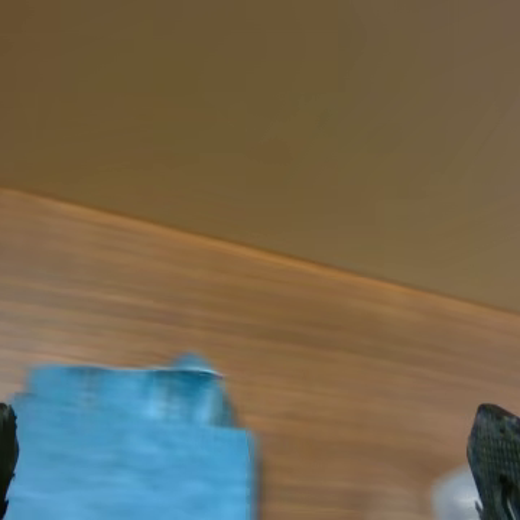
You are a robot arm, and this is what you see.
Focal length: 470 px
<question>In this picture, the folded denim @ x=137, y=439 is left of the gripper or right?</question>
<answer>Left</answer>
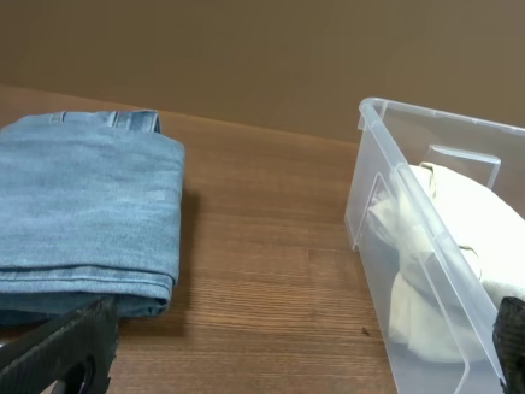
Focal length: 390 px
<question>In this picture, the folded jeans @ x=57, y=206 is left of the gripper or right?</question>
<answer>Left</answer>
